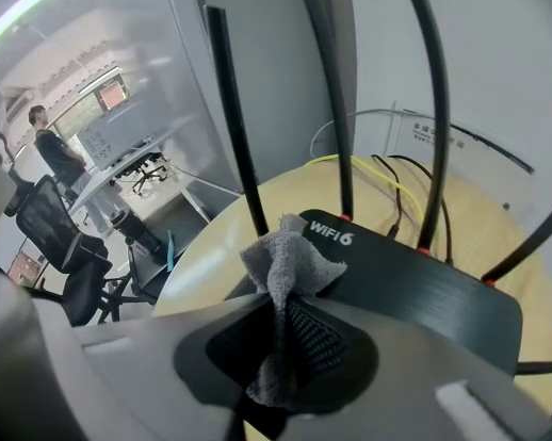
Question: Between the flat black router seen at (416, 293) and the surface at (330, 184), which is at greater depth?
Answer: surface at (330, 184)

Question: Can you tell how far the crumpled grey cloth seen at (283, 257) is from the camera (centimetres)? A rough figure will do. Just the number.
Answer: 11

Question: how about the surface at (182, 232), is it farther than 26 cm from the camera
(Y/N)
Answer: Y.

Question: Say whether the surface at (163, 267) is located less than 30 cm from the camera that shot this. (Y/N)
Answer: N.

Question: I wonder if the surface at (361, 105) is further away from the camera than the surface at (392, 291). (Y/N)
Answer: Y.

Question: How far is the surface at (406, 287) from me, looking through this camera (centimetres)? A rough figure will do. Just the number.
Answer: 9

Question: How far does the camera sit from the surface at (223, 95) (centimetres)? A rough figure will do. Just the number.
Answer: 7

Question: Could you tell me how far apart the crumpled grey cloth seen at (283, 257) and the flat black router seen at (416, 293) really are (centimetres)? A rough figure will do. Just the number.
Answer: 10

